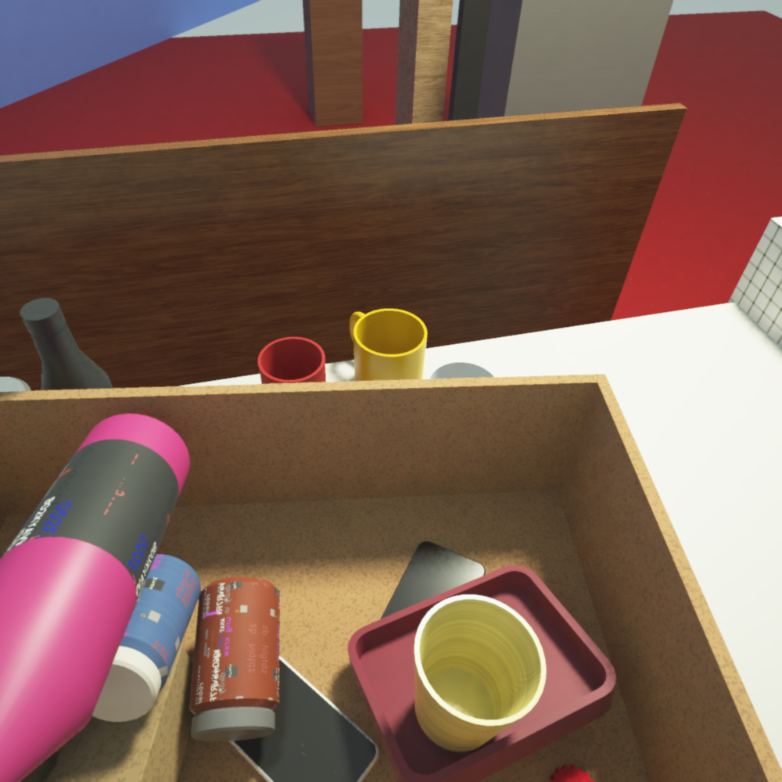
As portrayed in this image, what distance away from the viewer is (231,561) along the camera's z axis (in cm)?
62.5

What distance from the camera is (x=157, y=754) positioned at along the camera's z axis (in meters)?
0.450

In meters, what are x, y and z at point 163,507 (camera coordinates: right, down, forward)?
(-0.171, 0.088, 0.477)

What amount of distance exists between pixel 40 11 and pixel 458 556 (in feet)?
13.215

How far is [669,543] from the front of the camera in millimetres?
462

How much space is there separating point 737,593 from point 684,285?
2.087 m

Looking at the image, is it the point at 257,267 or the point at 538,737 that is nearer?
the point at 538,737

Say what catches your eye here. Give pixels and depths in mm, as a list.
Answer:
- mug (389, 340): 805 mm

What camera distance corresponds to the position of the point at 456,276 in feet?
3.738

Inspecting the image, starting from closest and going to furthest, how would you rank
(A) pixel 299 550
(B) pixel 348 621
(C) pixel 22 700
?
(C) pixel 22 700 → (B) pixel 348 621 → (A) pixel 299 550

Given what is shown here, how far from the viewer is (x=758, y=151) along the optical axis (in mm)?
3310

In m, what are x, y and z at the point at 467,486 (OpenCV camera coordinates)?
(0.082, 0.102, 0.680)

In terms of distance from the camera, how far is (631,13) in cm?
150.5

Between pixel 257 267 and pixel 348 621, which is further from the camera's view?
pixel 257 267

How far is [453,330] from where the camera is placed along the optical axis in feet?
4.043

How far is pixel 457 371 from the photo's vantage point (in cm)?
68.7

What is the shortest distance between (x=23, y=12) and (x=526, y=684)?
4130 millimetres

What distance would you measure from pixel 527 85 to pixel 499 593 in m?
1.372
